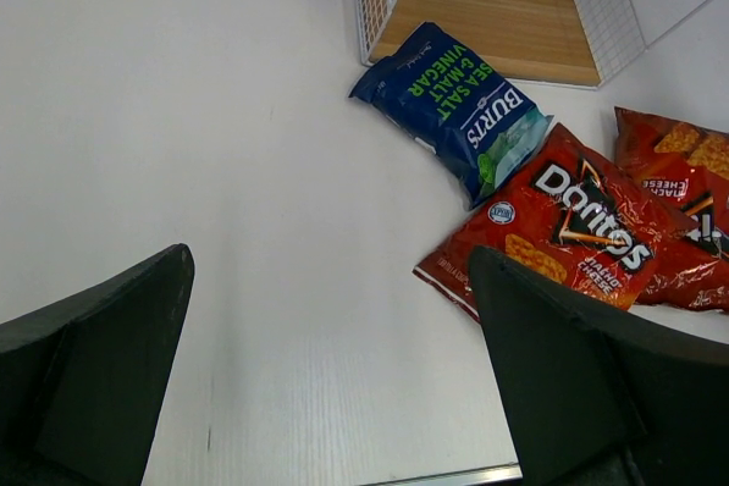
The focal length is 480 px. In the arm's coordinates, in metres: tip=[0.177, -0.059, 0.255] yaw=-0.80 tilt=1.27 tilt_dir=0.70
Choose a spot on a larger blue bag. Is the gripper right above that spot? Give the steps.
Larger blue bag: pixel (434, 88)
Where the gripper would land: (260, 342)
Offset right in the image: about 0.141 m
Offset up in the image: about 0.230 m
Image right, in the arm's axes = (cos(yaw), sin(yaw)) = (cos(-0.80), sin(-0.80)) = (0.697, -0.717)
Image up, in the arm's axes = (-sin(yaw), cos(yaw)) = (0.717, 0.697)
Move = offset right * image right + offset up * image up = 0.141 * (0.697, -0.717) + 0.230 * (0.717, 0.697) = (0.263, 0.059) m
Target = tip + move = (0.177, -0.059) + (0.263, 0.059) = (0.440, 0.000) m
Length of the move = sqrt(0.263^2 + 0.059^2) = 0.270 m
Lined up (within 0.02 m)? 0.270 >= 0.02, so no
